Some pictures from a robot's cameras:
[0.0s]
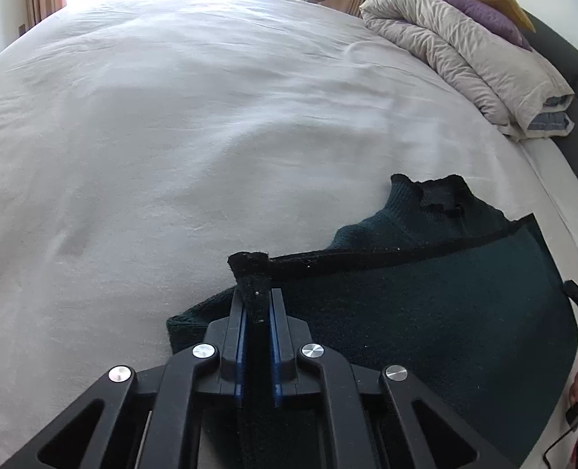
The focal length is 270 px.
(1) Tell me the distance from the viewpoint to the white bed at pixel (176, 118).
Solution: 18.8 centimetres
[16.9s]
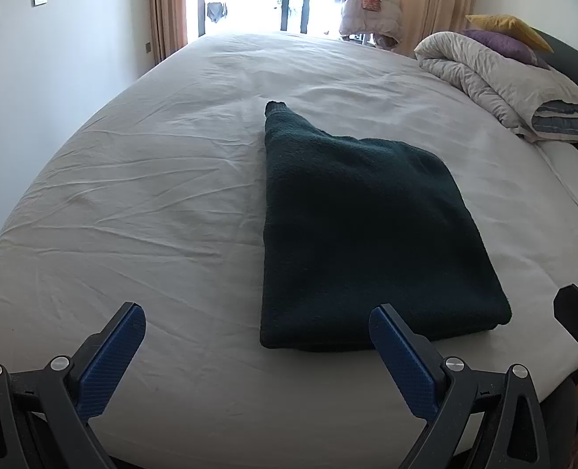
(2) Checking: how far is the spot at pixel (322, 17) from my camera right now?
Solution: 198.7 centimetres
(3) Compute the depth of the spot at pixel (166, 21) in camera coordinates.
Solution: 152.7 centimetres
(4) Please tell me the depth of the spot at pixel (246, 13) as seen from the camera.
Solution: 198.8 centimetres
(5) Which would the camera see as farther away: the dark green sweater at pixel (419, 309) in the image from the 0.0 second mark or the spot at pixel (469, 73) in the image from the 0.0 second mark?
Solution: the spot at pixel (469, 73) in the image from the 0.0 second mark
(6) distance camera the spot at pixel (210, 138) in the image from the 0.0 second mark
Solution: 18.8 centimetres
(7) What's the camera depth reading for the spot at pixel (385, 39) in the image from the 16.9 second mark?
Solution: 183.9 centimetres
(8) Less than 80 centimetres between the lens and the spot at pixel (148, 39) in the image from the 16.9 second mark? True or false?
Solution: false
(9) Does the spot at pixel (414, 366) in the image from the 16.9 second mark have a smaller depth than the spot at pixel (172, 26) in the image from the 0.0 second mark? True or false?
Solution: true
